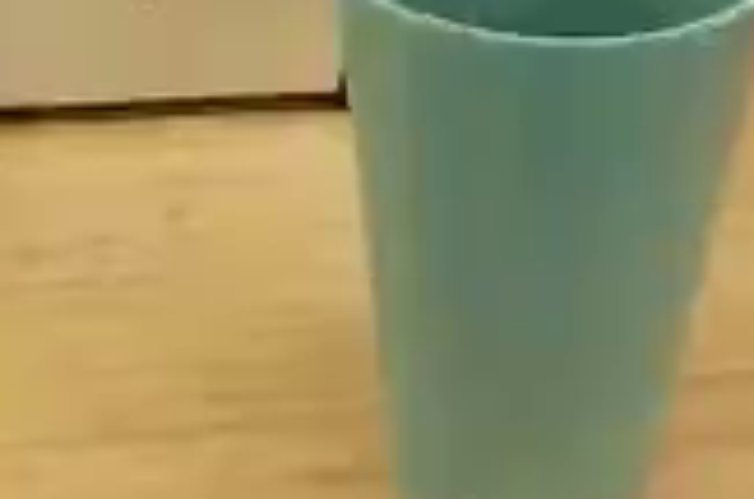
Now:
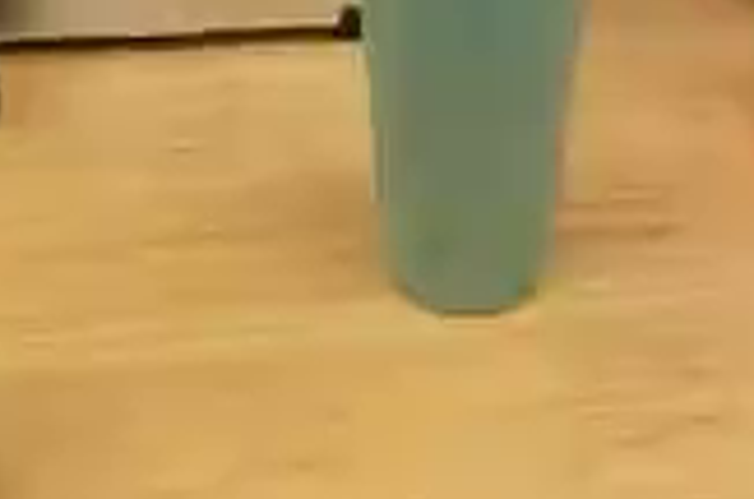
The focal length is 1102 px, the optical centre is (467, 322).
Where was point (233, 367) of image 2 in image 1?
out of view
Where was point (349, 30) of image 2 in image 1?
[344, 99]
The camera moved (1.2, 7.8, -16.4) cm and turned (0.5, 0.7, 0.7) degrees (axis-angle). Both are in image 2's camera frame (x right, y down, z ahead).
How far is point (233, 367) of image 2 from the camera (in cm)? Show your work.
Same point in image 1: out of view, so can't triangulate
Depth ~ 44.2 cm
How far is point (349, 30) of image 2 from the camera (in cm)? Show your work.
Same point in image 1: (344, 99)
Lens distortion: small
Corrected for the turn = (344, 99) rotated by (-0.5, -0.7, -0.7) degrees = (328, 110)
Disparity in y = 110 - 30 = 80 px
Pixels from centre = 110 - 322 = -212 px
Depth = (focal length * move down - pixels from centre * move ahead) / disparity = (1102 * 7.8 - (-212) * (-16.4)) / 80 = (8595.6 - 3476.8) / 80 = 5118.8 / 80 = 64.0 cm
